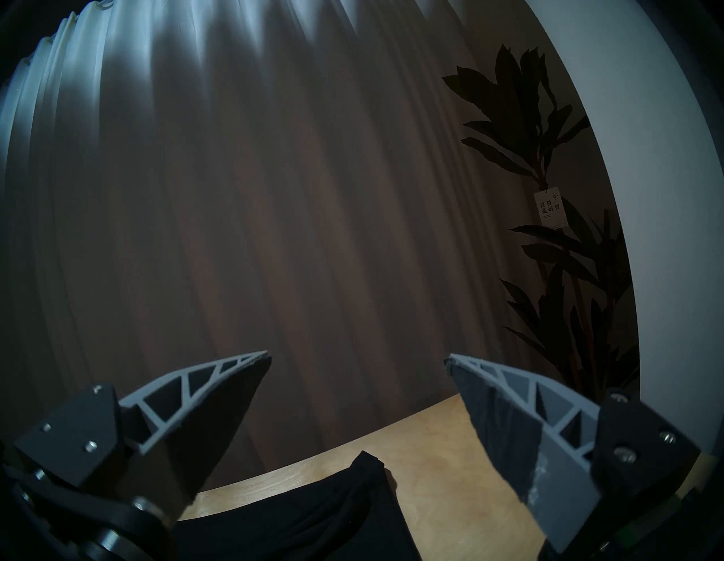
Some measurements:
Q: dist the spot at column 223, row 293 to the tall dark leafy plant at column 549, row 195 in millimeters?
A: Just about 1080 mm.
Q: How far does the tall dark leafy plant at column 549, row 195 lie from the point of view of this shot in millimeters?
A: Estimated at 785 mm.
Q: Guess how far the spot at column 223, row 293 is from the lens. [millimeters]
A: 879 mm from the camera.
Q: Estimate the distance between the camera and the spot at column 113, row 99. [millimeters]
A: Approximately 823 mm.
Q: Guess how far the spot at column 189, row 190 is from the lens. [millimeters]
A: Maybe 863 mm.
